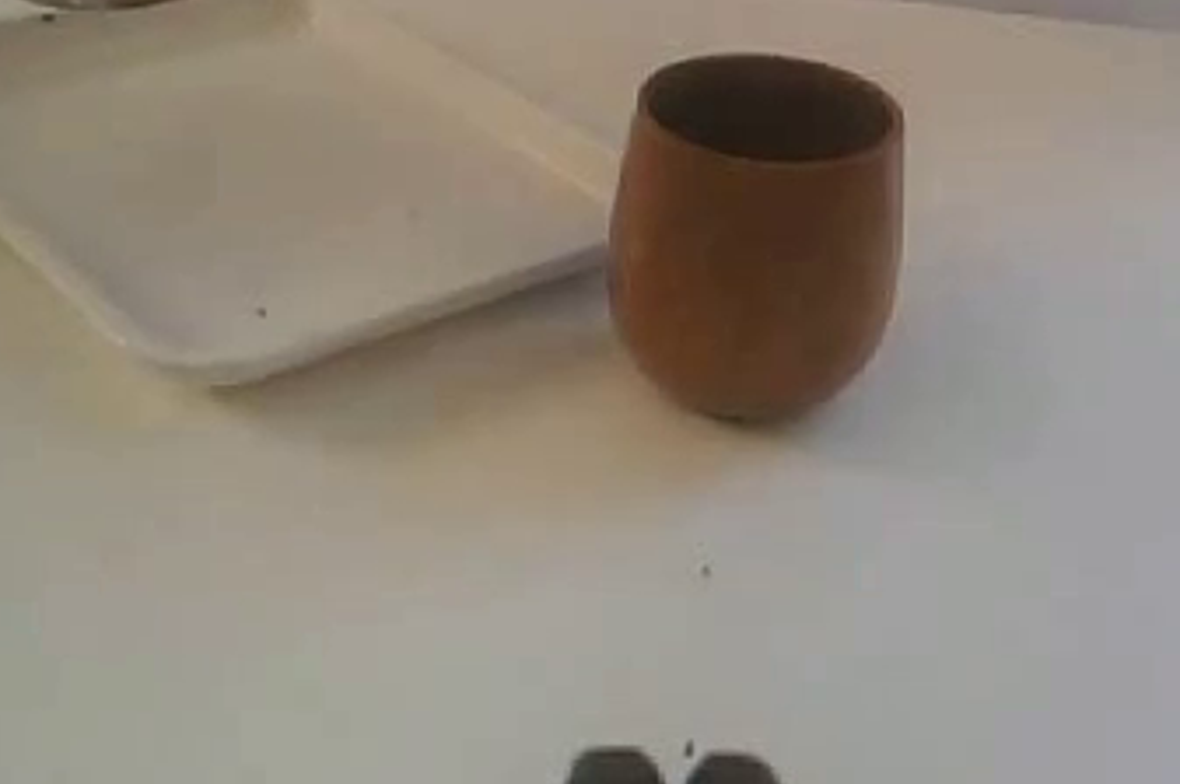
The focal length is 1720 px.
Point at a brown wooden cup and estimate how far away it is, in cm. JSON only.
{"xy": [765, 208], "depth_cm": 39.7}
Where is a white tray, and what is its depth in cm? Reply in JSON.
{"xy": [264, 183], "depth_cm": 53.4}
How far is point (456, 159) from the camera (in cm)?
55.9
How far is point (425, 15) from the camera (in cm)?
66.0
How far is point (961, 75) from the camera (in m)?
0.647
